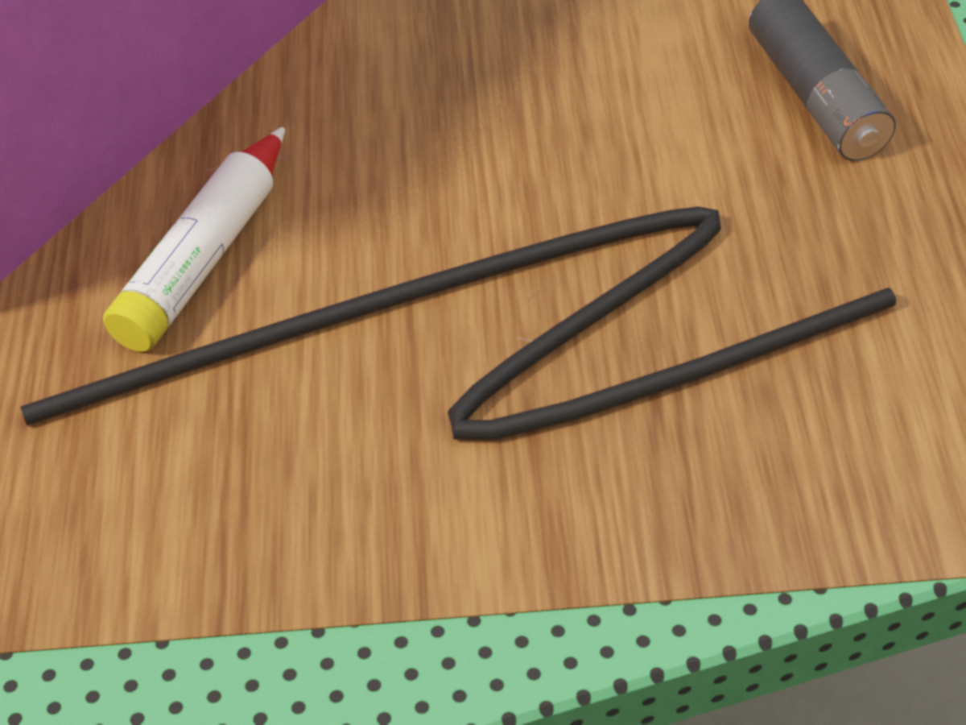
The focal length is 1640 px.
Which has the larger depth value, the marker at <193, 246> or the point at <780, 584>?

the marker at <193, 246>

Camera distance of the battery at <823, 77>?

around 54.7cm

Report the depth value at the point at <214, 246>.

around 51.8cm

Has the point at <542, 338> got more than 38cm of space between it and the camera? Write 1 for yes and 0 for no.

1

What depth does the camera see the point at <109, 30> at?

around 52.3cm

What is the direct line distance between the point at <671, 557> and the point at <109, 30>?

around 24.5cm

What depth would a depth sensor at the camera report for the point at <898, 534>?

around 45.2cm

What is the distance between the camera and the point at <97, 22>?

around 51.7cm

